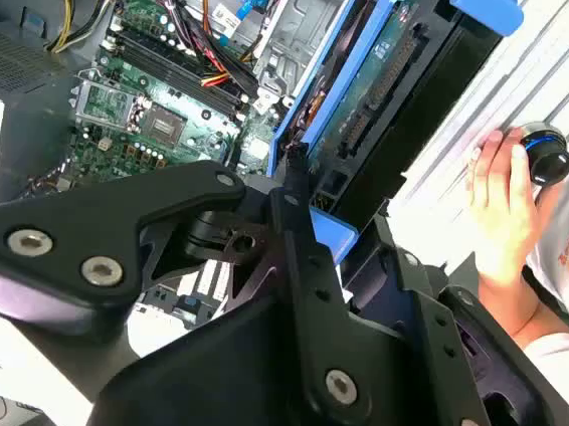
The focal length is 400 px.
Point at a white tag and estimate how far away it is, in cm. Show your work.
Pixel: (223, 16)
Opposite edges: (213, 11), (234, 29)
Span in the image = sqrt((234 - 213)^2 + (29 - 11)^2) = 28 px
Real span ≈ 2.4 cm
Distance from the camera = focal length * real span / span in the image = 400 * 2.4 / 28 = 34.3 cm
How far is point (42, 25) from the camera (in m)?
0.413
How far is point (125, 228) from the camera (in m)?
0.076
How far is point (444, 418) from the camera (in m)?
0.068
